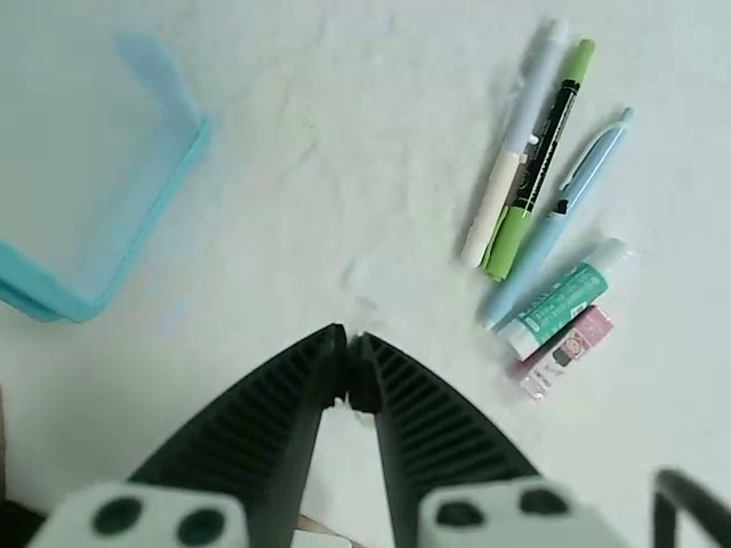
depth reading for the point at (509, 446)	9cm
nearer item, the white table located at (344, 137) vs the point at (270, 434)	The point at (270, 434)
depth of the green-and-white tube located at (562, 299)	26cm
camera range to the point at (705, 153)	28cm
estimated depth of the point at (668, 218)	28cm
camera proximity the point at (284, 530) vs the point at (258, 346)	The point at (284, 530)
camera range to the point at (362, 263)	27cm
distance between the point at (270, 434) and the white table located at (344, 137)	20cm
